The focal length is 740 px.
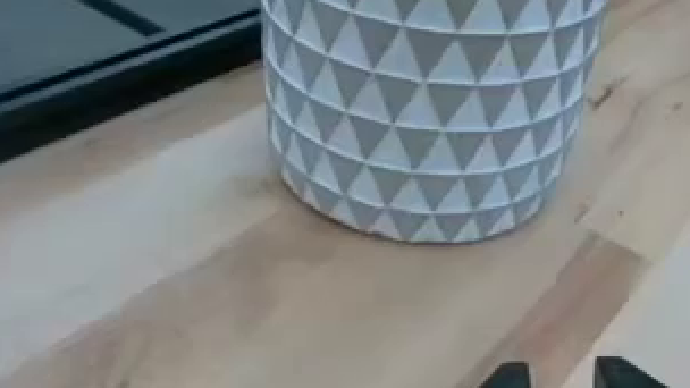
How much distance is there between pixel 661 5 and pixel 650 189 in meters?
0.246

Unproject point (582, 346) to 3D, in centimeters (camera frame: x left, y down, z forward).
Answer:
(-8.4, 5.4, 24.8)

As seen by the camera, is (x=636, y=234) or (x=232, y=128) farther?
(x=232, y=128)

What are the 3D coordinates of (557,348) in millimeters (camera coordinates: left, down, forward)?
(-74, 54, 247)

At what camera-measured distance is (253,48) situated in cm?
40.3

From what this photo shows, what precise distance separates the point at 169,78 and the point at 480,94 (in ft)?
0.590

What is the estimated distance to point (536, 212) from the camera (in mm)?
308

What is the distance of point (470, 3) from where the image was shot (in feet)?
0.748

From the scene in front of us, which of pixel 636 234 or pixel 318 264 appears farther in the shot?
pixel 636 234

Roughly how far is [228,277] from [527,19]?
5.35 inches

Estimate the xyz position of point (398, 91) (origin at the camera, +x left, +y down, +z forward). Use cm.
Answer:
(-1.9, -3.4, 25.0)

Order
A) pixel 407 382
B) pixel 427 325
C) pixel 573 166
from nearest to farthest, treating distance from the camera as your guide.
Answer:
1. pixel 407 382
2. pixel 427 325
3. pixel 573 166

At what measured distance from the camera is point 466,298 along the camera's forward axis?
26.6 centimetres

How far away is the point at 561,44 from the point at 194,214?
0.499 ft

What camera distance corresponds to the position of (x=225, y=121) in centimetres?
35.3

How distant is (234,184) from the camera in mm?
315

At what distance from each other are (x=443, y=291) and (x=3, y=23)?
7.581 ft

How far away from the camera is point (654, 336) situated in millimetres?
252

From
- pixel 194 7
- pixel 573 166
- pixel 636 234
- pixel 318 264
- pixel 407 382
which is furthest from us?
pixel 194 7

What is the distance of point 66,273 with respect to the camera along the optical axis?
0.271 metres

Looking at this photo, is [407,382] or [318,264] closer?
[407,382]

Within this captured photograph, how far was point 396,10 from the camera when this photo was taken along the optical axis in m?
0.233

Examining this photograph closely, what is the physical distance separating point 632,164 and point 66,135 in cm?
25.4
